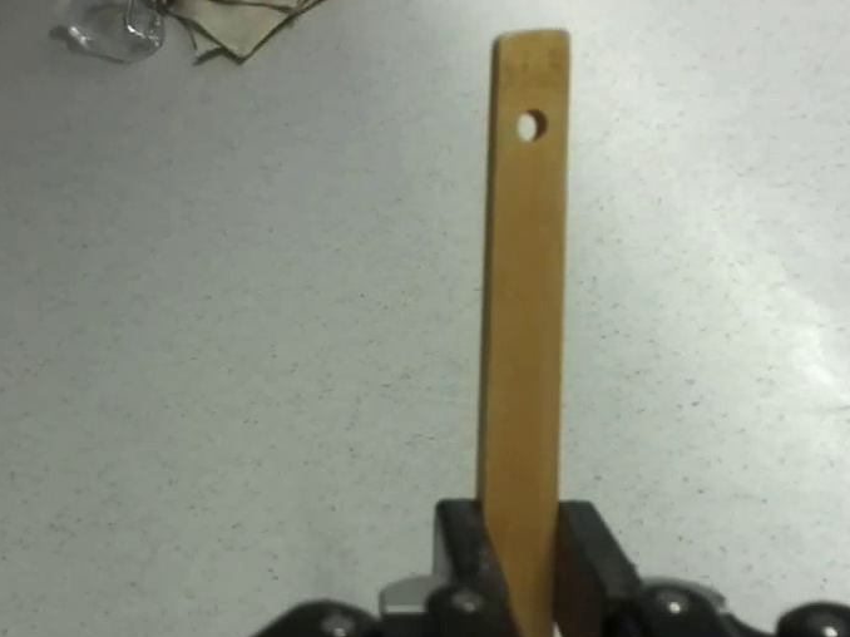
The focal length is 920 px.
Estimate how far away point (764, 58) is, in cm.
41.6
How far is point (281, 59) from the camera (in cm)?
54.0
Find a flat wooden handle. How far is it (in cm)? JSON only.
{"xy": [525, 302], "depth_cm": 15.9}
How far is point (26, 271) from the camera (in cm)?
50.7
